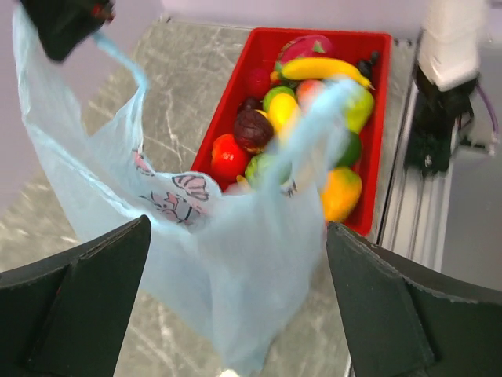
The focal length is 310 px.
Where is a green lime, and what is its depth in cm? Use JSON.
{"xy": [351, 156], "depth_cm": 50.4}
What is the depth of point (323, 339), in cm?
43.3
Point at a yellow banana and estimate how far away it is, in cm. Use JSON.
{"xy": [302, 68], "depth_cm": 54.9}
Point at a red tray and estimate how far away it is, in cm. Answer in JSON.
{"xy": [353, 46], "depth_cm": 62.1}
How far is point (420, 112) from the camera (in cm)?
55.5
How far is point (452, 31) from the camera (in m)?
0.366
